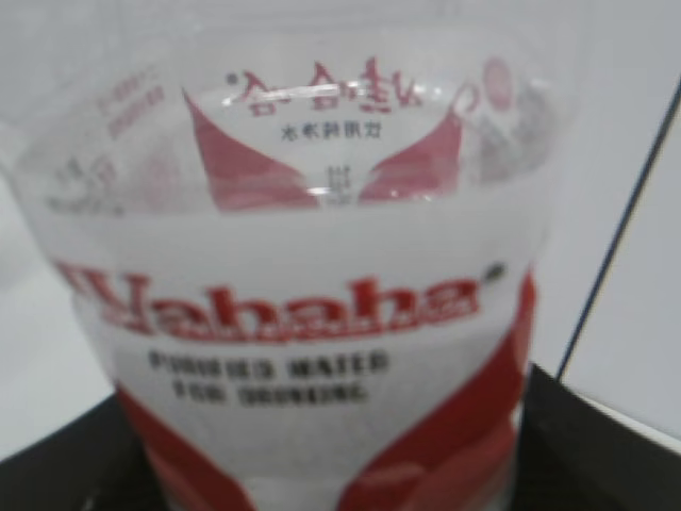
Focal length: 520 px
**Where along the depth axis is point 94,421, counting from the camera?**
around 7.7 cm

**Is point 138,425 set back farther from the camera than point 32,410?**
no

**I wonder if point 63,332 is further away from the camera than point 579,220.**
yes

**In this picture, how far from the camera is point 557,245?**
around 28.1 cm

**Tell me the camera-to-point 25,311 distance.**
around 37.3 cm

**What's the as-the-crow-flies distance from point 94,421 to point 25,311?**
around 35.2 cm

